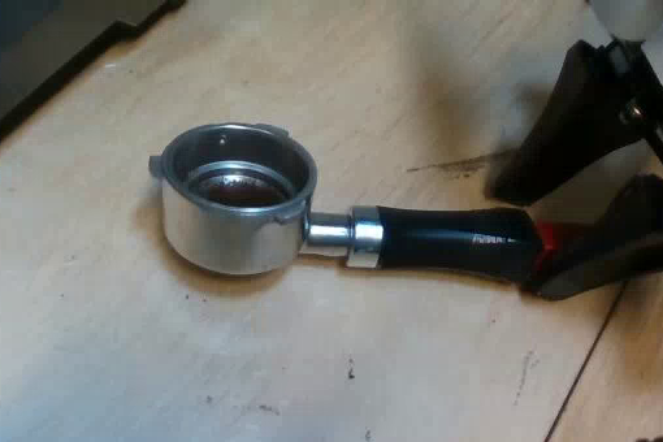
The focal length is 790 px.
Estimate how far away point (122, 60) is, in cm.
36.5
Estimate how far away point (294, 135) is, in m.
0.368
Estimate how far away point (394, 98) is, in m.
0.393
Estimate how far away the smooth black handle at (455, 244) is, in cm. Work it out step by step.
True size ≈ 6.9 cm
Edge pixels: (382, 244), (541, 245)
Size in the image = √((541 − 382)² + (245 − 244)²) = 159 px
Distance from the camera = focal length × true size ÷ size in the image = 790 × 6.9 ÷ 159 = 34.3 cm
